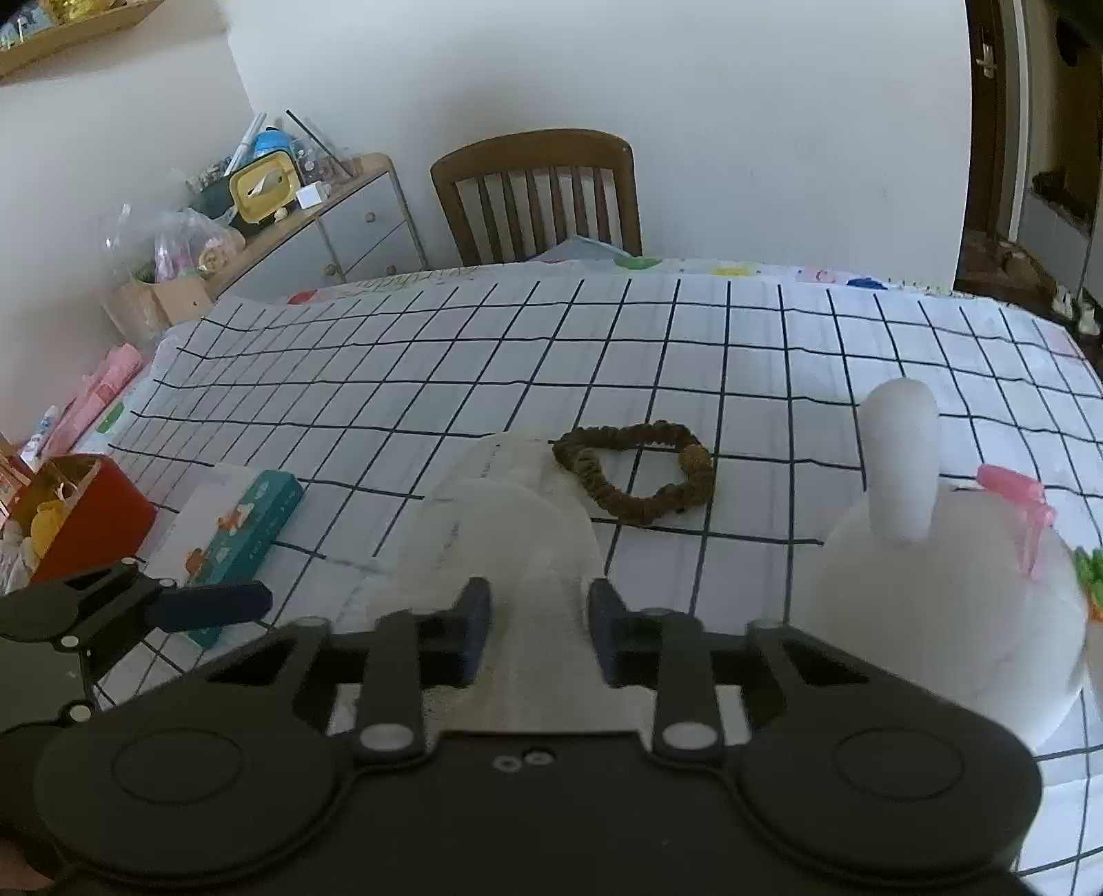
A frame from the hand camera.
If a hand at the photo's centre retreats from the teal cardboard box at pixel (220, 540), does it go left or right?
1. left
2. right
2.
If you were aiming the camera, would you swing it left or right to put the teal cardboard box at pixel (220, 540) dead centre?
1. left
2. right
1.
